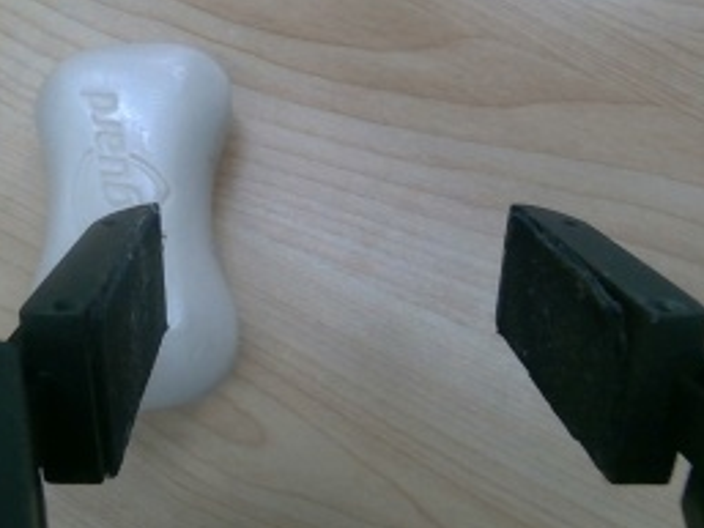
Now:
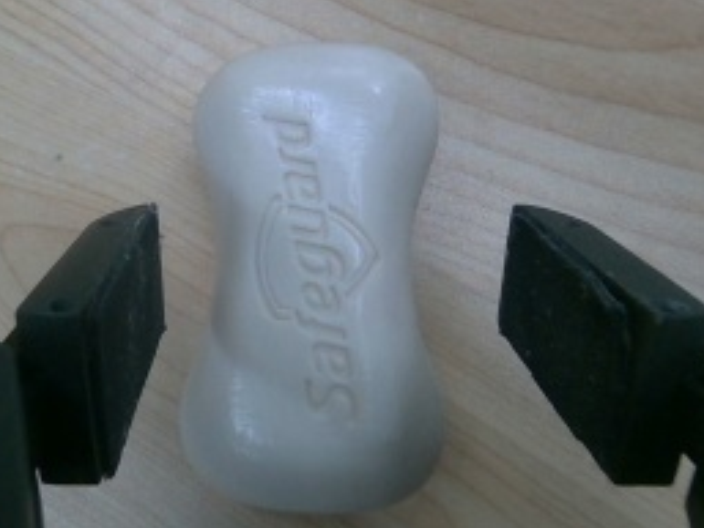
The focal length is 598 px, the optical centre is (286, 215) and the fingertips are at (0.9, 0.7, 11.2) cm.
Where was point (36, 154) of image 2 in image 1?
out of view
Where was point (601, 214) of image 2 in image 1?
[377, 174]
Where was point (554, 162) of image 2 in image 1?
[338, 135]
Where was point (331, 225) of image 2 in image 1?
[131, 169]
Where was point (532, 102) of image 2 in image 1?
[320, 91]
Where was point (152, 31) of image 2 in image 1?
[12, 49]
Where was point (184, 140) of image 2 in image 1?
[35, 132]
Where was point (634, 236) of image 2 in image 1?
[403, 189]
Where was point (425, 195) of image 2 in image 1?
[235, 165]
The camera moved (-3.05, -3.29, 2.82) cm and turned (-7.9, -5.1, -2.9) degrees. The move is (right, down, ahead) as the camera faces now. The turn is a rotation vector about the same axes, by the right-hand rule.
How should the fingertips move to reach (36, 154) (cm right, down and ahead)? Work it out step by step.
Match in image 1: out of view, so can't triangulate
Estimated depth ≈ 15.0 cm
Right of the camera = (x − centre x) × depth / focal length = (36 − 286) × 15.0 / 598 = -6.3 cm
Down from the camera = (y − centre y) × depth / focal length = (154 − 215) × 15.0 / 598 = -1.5 cm
From the fingertips = (right, down, depth) − fingertips = (-6.3, -1.5, 15.0) − (0.9, 0.7, 11.2) = (-7.2, -2.2, 3.8) cm
Would the fingertips close on that exact spot? no
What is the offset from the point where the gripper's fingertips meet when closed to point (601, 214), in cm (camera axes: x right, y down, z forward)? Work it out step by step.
Match in image 1: (377, 174)
Lens distortion: small
With the camera's turn undone = (377, 174) rotated by (7.9, 5.1, 2.9) degrees = (439, 95)
Shift in x = 439 − 601 = -162 px
Pixels from centre = 439 − 286 = 153 px
Depth = (focal length × move right − pixels from centre × move ahead) / shift = (598 × (-3.05) − 153 × 2.82) / (-162) = (-1823.9 − 431.46) / (-162) = -2255.36 / (-162) = 13.9 cm
Right of the camera = (x − centre x) × depth / focal length = (601 − 286) × 13.9 / 598 = 7.3 cm
Down from the camera = (y − centre y) × depth / focal length = (214 − 215) × 13.9 / 598 = 0.0 cm
From the fingertips = (right, down, depth) − fingertips = (7.3, 0.0, 13.9) − (0.9, 0.7, 11.2) = (6.4, -0.7, 2.7) cm
Would the fingertips close on that exact spot? no
